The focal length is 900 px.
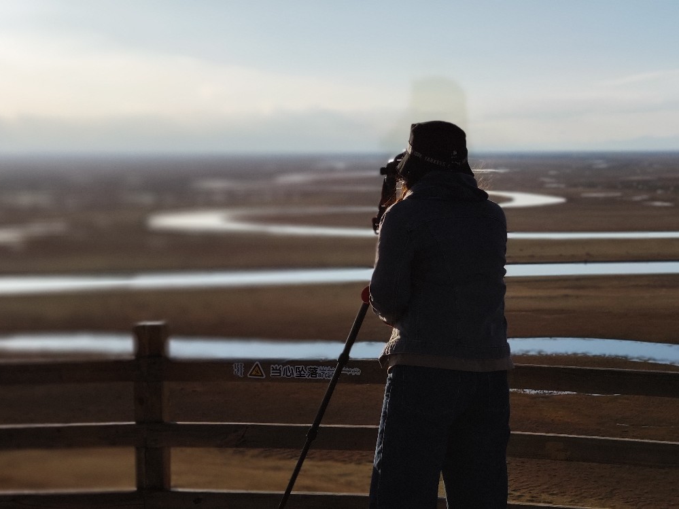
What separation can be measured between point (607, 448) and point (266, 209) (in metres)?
57.4

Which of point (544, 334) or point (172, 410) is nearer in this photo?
point (172, 410)

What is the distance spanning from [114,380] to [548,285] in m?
18.6

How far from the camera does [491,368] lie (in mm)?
2905

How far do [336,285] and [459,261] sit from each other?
21040 mm

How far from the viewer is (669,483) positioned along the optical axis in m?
7.44

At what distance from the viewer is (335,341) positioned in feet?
54.0

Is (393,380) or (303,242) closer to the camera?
(393,380)

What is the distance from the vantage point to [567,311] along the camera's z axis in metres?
18.5

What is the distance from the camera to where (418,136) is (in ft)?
9.86

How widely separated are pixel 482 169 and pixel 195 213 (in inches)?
2496

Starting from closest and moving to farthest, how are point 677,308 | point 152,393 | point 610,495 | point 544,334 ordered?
point 152,393, point 610,495, point 544,334, point 677,308

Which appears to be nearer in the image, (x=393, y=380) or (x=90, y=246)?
(x=393, y=380)

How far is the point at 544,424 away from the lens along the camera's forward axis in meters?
9.81

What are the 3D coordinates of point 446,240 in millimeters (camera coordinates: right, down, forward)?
(341, -43, 2850)

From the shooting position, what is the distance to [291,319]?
19.2 meters

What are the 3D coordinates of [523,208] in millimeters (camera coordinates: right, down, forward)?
(9781, -2429, 47330)

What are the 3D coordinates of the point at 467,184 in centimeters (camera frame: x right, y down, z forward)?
(42, -23, 295)

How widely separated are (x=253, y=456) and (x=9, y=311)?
16.6 meters

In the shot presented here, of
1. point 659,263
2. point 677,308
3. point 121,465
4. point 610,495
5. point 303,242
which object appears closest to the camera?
point 610,495

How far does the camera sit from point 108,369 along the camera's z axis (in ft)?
15.6

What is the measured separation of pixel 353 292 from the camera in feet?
73.7

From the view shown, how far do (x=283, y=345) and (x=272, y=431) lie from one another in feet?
39.0
